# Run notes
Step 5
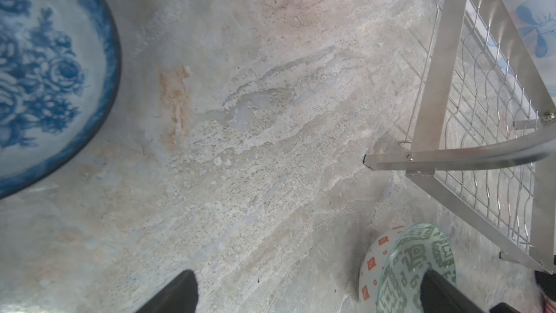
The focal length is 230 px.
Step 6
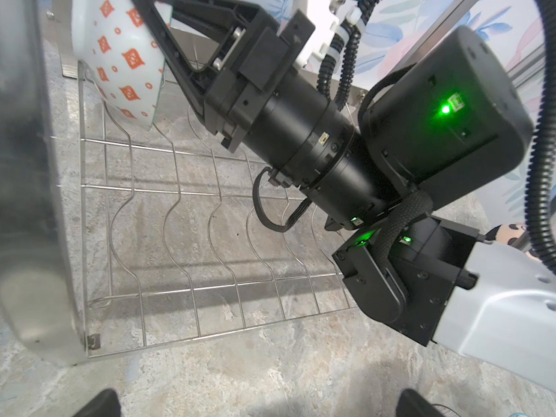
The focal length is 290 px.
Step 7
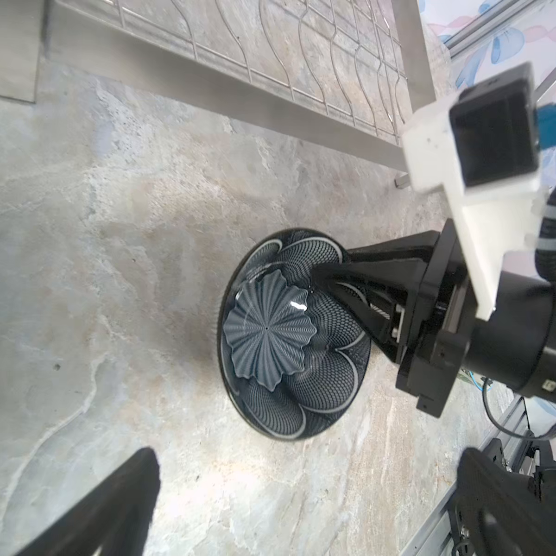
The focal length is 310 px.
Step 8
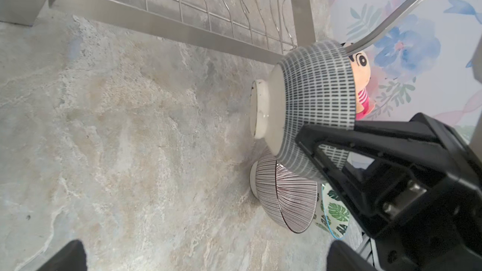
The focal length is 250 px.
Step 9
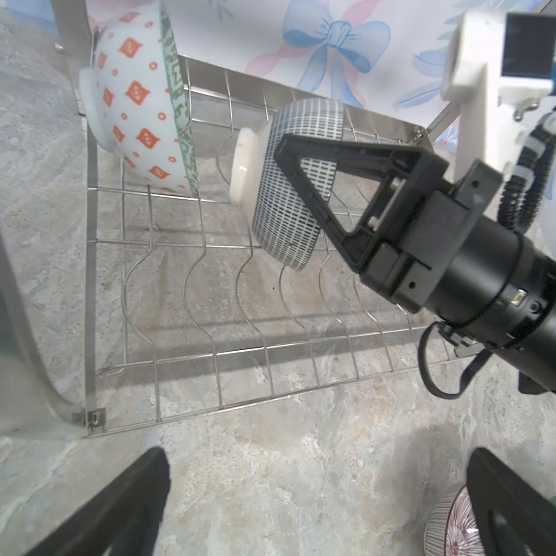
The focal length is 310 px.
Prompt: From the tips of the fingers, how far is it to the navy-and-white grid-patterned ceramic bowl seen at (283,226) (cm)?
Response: Looks like 12.9 cm.

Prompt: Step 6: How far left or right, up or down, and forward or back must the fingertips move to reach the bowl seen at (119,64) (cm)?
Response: I'd say 9.0 cm to the left, 9.9 cm up and 15.6 cm forward.

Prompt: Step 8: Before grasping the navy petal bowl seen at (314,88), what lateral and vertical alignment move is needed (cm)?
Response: I'd say 7.5 cm to the right and 2.1 cm up.

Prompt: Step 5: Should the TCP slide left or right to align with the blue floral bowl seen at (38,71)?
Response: Should be left.

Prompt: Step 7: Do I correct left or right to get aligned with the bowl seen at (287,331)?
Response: left

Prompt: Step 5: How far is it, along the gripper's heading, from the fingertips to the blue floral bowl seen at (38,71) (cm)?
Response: 6.4 cm in the pointing direction.

